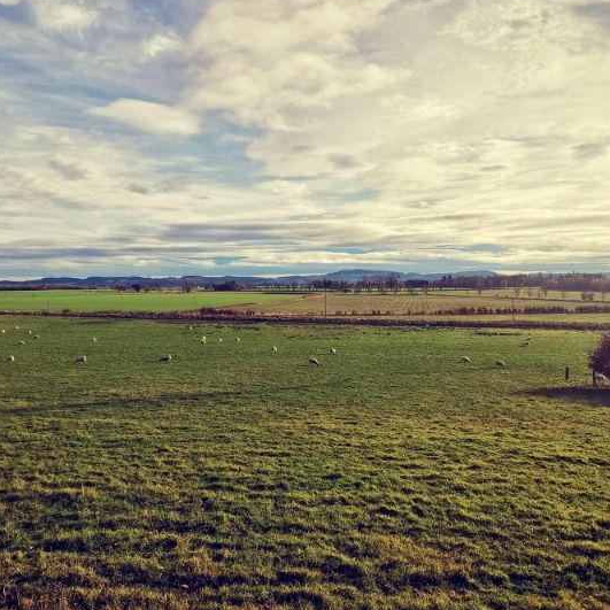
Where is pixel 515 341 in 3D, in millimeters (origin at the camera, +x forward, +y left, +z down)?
(48384, -19473, 3511)

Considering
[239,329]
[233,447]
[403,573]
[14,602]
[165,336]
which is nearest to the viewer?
[14,602]

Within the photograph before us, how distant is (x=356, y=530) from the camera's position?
10.2 meters

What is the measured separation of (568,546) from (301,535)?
508 centimetres

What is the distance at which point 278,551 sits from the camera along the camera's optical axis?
30.0ft

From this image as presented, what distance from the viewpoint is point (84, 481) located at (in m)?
12.0

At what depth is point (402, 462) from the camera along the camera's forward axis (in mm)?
14512

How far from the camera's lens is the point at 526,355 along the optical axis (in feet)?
128

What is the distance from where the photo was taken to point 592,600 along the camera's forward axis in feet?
27.0

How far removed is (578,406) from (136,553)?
20.4 metres

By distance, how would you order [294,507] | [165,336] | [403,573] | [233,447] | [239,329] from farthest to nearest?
[239,329] → [165,336] → [233,447] → [294,507] → [403,573]

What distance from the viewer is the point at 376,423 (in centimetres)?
1883

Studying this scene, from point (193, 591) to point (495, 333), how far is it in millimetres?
52958

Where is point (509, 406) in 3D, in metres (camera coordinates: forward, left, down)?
(22.49, -8.80, 4.45)

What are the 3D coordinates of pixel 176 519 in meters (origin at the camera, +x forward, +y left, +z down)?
(10.14, 2.75, 4.57)

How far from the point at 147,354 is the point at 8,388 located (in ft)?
45.2

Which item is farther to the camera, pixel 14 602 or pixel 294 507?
pixel 294 507

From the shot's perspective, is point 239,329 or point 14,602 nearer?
point 14,602

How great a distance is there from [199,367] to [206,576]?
76.0 feet

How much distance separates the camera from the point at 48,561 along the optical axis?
27.3ft

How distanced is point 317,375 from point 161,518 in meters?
19.2

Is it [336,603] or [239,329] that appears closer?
[336,603]

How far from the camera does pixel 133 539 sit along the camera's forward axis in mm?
9259
